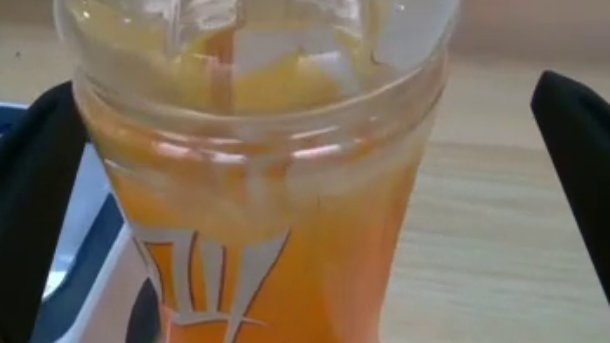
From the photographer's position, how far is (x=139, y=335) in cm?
21.1

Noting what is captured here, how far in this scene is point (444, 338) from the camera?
24.4 centimetres

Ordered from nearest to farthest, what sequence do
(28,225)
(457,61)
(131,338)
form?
(28,225)
(131,338)
(457,61)

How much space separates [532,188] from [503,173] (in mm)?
16

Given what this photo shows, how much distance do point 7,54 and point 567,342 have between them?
38.6 cm

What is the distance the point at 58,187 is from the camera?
10.4 centimetres

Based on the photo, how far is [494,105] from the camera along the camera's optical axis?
0.35m

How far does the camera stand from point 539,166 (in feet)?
1.02

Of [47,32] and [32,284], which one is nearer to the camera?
[32,284]

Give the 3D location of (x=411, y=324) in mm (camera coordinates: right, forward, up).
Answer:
(43, 249, -63)

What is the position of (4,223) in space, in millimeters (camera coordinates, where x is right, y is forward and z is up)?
(-45, 83, -8)

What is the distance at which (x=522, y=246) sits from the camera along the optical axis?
0.28 meters

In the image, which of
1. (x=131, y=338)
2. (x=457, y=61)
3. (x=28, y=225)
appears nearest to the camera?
(x=28, y=225)

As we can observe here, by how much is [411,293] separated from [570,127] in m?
0.16

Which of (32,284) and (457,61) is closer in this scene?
(32,284)

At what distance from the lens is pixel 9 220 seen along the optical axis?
0.08 meters

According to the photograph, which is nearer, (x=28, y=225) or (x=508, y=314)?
(x=28, y=225)

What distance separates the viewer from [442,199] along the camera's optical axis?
0.30m

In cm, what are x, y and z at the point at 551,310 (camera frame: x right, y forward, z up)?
(10.3, 25.3, -5.8)

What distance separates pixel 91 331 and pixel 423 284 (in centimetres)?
14.5

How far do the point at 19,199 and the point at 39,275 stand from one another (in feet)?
0.05

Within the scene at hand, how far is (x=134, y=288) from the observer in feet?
0.66

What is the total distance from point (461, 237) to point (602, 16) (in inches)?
9.64
